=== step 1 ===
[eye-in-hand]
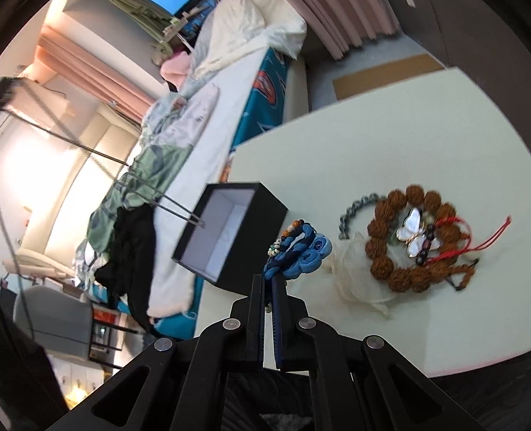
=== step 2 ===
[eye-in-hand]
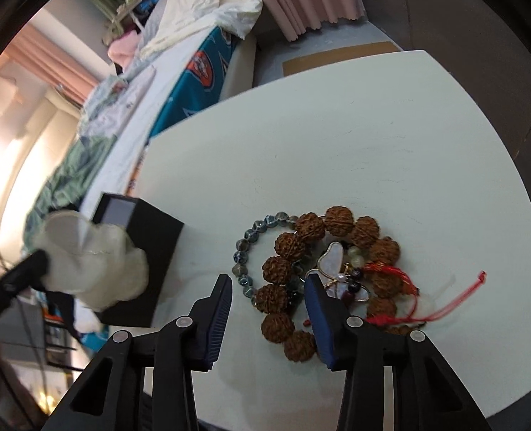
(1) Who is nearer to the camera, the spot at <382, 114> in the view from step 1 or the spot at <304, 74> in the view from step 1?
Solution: the spot at <382, 114> in the view from step 1
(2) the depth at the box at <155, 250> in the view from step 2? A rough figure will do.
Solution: 182mm
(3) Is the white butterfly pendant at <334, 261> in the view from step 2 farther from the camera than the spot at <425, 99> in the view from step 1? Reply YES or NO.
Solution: NO
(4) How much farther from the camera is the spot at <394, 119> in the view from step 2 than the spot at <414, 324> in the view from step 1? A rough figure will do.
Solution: 27mm
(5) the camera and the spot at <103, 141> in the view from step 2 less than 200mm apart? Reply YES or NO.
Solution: NO
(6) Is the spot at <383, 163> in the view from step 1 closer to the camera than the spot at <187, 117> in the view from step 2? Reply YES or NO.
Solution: YES
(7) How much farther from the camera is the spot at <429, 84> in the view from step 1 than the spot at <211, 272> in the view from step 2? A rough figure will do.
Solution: 32mm
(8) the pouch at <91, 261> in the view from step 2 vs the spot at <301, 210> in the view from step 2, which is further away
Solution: the spot at <301, 210> in the view from step 2
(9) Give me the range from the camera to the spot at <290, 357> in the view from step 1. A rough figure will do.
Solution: 62mm
